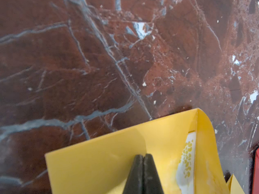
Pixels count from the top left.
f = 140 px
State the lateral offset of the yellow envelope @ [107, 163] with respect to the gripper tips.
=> Left by 22 millimeters.
